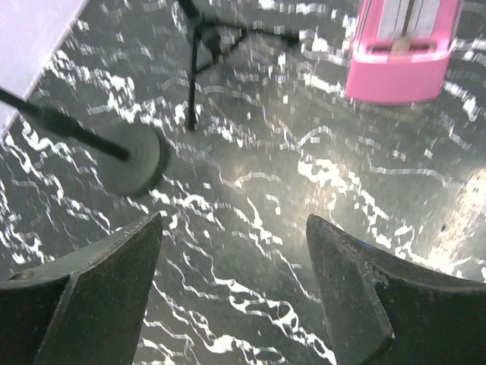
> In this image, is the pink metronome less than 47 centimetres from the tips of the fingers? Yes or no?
yes
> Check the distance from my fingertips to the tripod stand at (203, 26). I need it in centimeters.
26.8 centimetres
